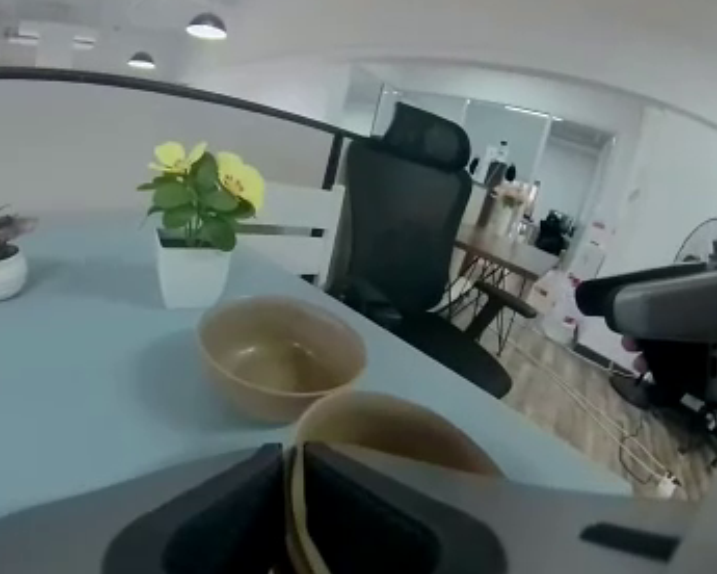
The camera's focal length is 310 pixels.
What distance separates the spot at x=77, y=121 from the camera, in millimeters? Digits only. 363
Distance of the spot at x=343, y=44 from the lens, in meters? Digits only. 3.183
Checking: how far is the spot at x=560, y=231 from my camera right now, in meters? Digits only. 3.758
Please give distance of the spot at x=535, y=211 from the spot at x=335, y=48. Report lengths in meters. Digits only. 3.272
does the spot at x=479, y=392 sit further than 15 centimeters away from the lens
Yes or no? yes
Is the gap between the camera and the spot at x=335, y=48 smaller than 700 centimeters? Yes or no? yes
